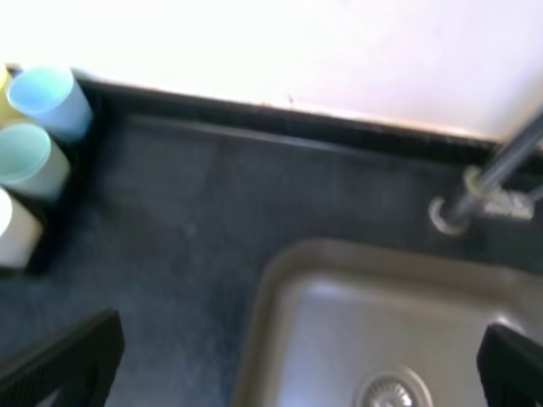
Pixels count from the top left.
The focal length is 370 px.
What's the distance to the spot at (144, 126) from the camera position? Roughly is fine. about 22 in
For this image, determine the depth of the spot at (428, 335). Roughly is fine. about 16 in
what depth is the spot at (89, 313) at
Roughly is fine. about 17 in
